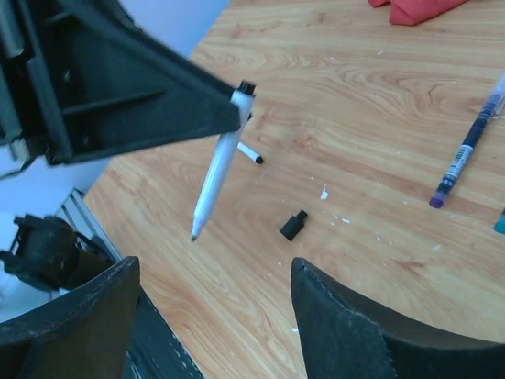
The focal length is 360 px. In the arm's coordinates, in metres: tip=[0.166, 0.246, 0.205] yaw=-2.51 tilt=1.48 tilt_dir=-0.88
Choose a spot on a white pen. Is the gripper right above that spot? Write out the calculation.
White pen: pixel (243, 96)
Where the gripper would land: (354, 357)
Error right in the picture ≈ 0.036 m, ignoring height (the point only appears left of the landing spot because of the viewpoint)
Error up in the picture ≈ 0.061 m
Picture right, in the arm's axes = (cos(yaw), sin(yaw)) = (cos(-2.51), sin(-2.51)) = (-0.807, -0.590)
Picture up, in the arm's axes = (-sin(yaw), cos(yaw)) = (0.590, -0.807)
Move = error right × picture right + error up × picture up = 0.036 × (-0.807, -0.590) + 0.061 × (0.590, -0.807) = (0.007, -0.070) m
Goal = tip + move = (0.166, 0.246) + (0.007, -0.070) = (0.173, 0.176) m
Length of the move = √(0.007² + (-0.070)²) = 0.070 m
Lined up (within 0.02 m)? 0.070 ≥ 0.02, so no
